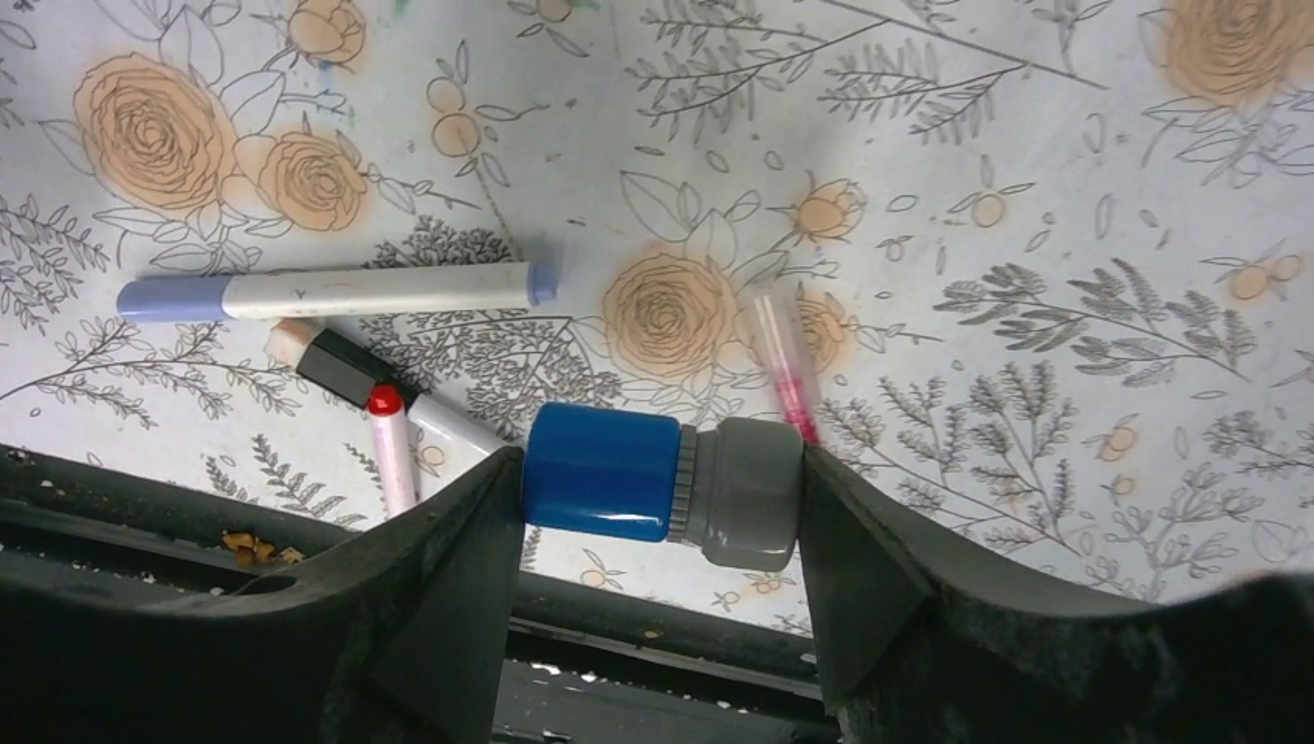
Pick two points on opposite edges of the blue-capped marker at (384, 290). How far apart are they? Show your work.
Physical span ≈ 12.2 cm
Endpoints: (118, 301), (556, 284)
Span in the image = √((556 − 118)² + (301 − 284)²) = 438 px
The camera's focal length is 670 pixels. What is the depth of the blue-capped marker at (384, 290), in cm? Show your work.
Distance = focal length × physical span / span in the image = 670 × 12.2 / 438 = 18.7 cm
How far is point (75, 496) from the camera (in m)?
0.245
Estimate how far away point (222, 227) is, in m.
0.188
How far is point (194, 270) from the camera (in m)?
0.193
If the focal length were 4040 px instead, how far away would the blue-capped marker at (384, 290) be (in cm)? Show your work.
Distance = focal length × physical span / span in the image = 4040 × 12.2 / 438 = 112.5 cm
